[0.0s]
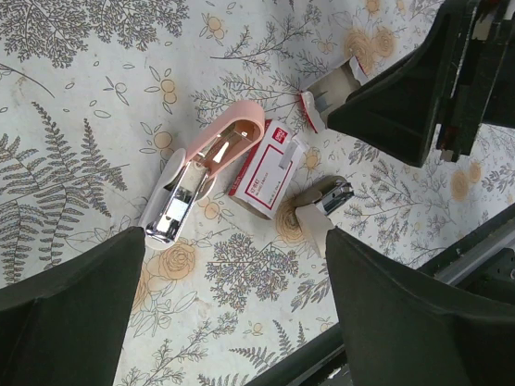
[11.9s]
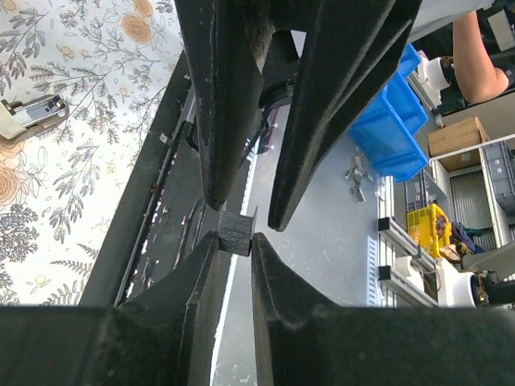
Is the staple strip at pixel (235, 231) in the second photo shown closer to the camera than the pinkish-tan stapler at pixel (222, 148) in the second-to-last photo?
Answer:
Yes
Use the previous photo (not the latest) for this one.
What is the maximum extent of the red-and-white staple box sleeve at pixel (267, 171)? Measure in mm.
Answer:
68 millimetres
